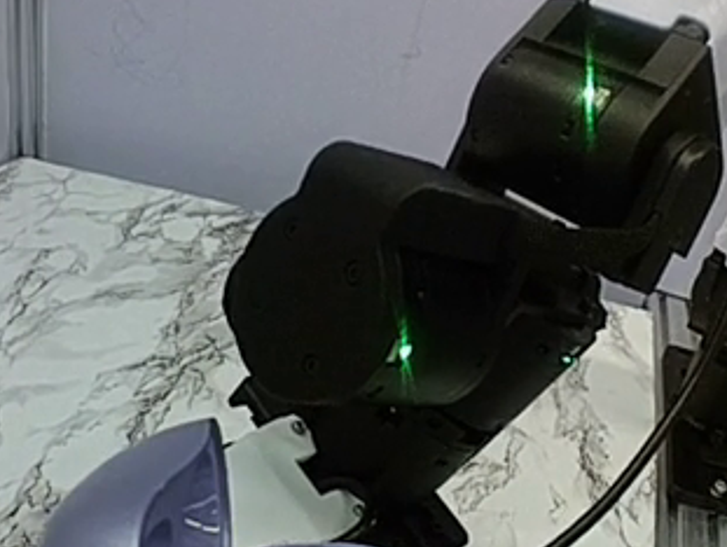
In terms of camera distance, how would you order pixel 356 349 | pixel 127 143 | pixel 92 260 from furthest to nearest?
pixel 127 143, pixel 92 260, pixel 356 349

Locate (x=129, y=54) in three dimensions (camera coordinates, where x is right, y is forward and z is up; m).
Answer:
(-0.256, 0.826, 0.244)

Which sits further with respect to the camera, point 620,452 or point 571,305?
point 620,452

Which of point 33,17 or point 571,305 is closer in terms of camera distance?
point 571,305

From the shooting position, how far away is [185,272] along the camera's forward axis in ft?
2.16

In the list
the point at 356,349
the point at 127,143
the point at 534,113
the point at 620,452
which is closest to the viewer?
the point at 356,349

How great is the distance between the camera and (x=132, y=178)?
0.89m

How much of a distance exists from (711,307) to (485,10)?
0.35m

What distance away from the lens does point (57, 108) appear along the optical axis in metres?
0.88

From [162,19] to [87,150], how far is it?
0.19 metres

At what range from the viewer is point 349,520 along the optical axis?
0.940 feet

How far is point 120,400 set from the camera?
49.4 cm

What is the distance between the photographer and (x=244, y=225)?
2.473 ft

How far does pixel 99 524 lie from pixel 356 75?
2.365 ft

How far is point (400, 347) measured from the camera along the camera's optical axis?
0.657 feet

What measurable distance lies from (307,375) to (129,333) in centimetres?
38.7

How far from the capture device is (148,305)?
1.977 feet

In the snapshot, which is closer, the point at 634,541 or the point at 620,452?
the point at 634,541

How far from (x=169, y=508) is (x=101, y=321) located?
51.9 cm

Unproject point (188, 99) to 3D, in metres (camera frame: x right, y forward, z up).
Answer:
(-0.188, 0.826, 0.189)

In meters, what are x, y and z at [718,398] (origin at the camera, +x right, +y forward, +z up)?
(0.251, 0.514, -0.085)

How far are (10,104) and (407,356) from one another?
2.687ft

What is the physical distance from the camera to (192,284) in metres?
0.64
